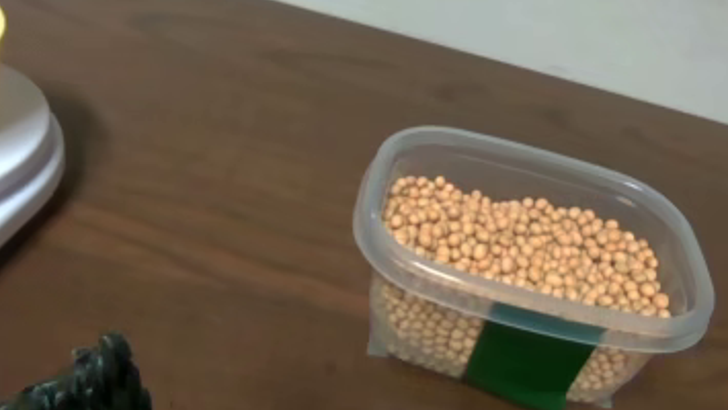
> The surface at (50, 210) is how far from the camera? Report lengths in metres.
Roughly 0.353 m.
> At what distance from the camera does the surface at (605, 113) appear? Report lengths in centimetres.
Roughly 55.7 cm.
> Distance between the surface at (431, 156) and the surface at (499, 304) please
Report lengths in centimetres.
Roughly 10.5 cm.
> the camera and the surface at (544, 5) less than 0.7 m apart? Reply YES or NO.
YES.
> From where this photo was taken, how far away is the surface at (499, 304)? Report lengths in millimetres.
Roughly 250 mm.
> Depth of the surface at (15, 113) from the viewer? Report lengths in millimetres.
Roughly 344 mm.
